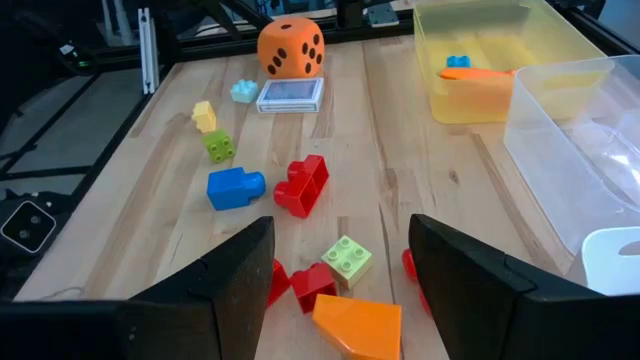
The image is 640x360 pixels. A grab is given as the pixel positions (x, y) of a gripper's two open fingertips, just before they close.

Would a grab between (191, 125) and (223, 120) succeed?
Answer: Yes

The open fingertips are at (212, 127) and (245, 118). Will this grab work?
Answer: No

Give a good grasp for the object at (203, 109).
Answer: [[193, 124], [221, 120]]

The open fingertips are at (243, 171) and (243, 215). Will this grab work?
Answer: Yes

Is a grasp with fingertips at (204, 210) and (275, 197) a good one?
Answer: No

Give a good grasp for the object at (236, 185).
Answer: [[201, 205], [278, 180]]

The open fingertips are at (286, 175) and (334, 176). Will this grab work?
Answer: Yes

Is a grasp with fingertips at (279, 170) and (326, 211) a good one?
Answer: Yes

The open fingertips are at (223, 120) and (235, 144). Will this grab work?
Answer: No

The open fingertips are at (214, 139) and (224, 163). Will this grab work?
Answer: Yes

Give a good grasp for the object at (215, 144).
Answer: [[196, 146], [248, 152]]

